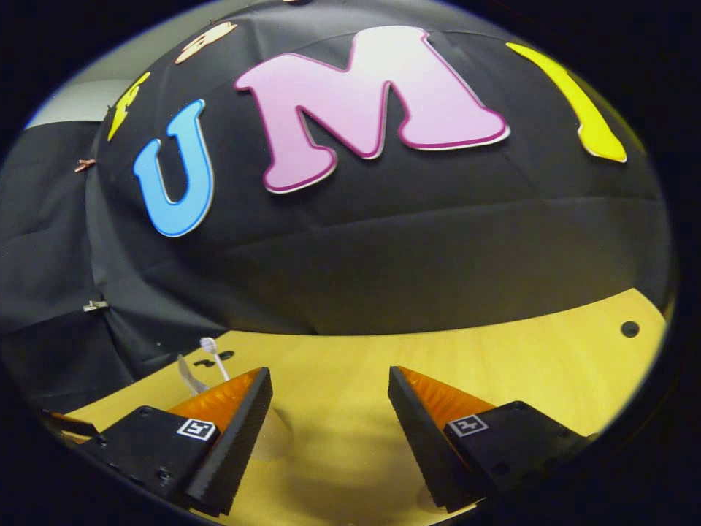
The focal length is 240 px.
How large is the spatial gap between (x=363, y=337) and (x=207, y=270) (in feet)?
1.198

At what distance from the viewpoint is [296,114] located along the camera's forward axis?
27.0 centimetres

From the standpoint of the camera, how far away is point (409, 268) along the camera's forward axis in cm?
33.3

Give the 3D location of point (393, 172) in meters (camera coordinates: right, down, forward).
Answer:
(0.059, -0.132, 0.281)

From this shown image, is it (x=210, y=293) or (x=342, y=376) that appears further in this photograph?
(x=210, y=293)

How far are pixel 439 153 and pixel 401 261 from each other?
17.8cm

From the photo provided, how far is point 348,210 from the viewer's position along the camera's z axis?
31.9 centimetres

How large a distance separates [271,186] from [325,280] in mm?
190

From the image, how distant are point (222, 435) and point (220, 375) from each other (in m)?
0.392

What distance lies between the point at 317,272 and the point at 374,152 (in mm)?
227

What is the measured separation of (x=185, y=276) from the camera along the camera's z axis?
1.563 ft

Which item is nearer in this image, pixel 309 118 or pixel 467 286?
pixel 309 118

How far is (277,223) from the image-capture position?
0.355 meters

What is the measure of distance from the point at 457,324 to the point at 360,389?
195 mm

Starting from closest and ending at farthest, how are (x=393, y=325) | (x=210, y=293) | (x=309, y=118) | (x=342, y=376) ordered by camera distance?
(x=309, y=118)
(x=342, y=376)
(x=393, y=325)
(x=210, y=293)

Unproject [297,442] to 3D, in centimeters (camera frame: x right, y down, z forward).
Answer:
(-5.1, 23.2, 18.8)

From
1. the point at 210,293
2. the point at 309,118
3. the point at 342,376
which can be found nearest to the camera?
the point at 309,118

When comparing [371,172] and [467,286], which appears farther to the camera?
[467,286]

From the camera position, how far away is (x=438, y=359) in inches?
11.99

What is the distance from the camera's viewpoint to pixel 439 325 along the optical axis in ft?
1.189

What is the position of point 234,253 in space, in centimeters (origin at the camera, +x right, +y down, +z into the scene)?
(-21.7, -2.3, 40.4)

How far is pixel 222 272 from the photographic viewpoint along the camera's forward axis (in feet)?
1.435

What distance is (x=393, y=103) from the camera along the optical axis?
24.0 centimetres
